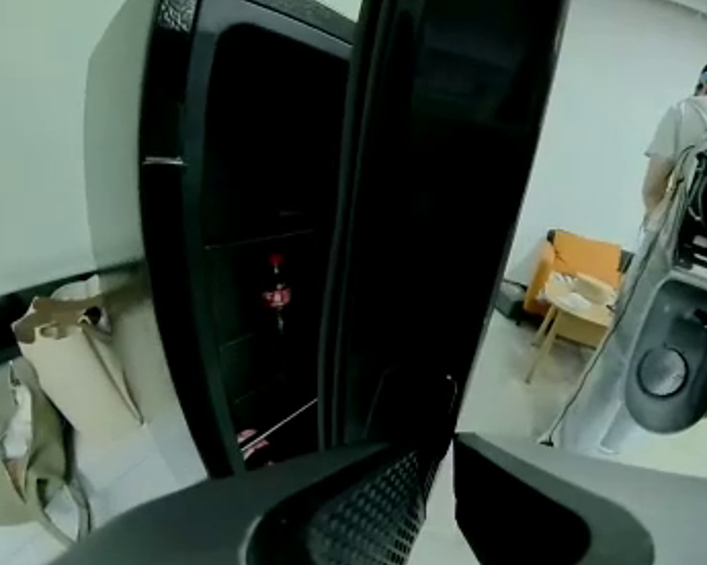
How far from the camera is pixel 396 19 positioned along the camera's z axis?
67 millimetres

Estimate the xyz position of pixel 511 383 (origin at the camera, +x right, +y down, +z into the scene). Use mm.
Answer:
(751, 512, 1334)

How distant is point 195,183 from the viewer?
17.4 cm

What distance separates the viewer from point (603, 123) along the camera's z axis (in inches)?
64.62

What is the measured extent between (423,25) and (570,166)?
99.81 inches

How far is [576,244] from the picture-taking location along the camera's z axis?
186.2cm

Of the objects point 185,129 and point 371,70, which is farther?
point 185,129

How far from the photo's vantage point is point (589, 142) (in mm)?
1739

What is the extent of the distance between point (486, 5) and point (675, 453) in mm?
1860

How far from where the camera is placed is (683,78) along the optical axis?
118.2 cm

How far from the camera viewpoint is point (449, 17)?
6.4 centimetres

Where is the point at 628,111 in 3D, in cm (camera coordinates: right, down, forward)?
(193.2, -132.8, 151.3)

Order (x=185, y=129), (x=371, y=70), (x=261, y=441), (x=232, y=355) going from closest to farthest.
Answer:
(x=371, y=70)
(x=185, y=129)
(x=261, y=441)
(x=232, y=355)

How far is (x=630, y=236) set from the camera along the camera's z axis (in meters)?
1.735

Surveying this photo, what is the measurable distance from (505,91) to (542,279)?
6.522 ft

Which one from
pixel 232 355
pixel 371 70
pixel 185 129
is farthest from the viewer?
pixel 232 355

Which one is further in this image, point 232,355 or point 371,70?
point 232,355

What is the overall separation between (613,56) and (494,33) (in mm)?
2816

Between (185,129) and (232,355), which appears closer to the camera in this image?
(185,129)

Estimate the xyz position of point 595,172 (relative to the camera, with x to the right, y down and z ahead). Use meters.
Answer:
(1.764, -0.863, 1.774)

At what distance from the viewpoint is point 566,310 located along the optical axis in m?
1.169

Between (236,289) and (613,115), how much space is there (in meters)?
2.632

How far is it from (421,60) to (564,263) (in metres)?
2.292
